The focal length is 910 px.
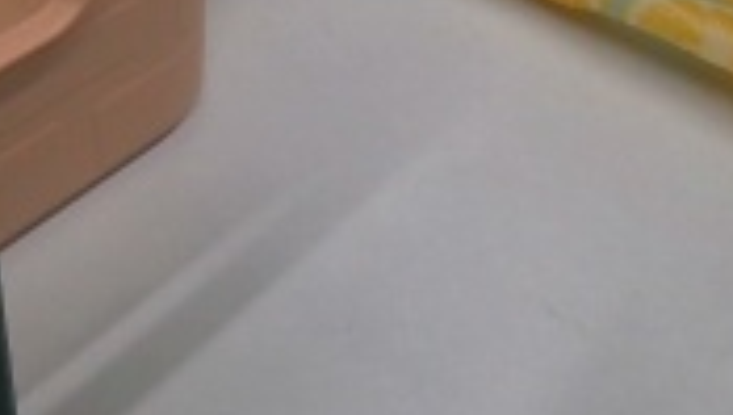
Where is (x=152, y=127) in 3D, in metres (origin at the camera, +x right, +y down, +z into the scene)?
(-0.049, -0.018, 0.208)

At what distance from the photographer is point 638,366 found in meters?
0.187

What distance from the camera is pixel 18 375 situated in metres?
0.172

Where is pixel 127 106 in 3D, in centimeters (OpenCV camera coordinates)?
(-5.1, -2.1, 19.4)

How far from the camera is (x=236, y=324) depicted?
0.608 feet

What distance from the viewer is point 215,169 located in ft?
0.694

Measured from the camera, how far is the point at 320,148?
21.9 centimetres

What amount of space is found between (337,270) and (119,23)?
0.067 m

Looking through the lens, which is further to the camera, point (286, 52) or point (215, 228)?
point (286, 52)

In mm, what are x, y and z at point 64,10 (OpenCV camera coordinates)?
(-52, -34, 157)

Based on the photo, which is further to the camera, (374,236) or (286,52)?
(286,52)

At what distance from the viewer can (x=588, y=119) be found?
0.766 ft

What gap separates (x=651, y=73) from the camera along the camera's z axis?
24.7 centimetres

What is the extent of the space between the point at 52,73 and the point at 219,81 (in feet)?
0.223

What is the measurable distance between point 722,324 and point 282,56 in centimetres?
12.6

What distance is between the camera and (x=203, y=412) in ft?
0.564

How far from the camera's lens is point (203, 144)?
21.6cm

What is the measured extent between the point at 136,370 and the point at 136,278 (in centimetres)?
2.2

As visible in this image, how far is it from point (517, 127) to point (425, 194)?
1.35 inches

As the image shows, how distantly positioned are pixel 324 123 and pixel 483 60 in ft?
0.163
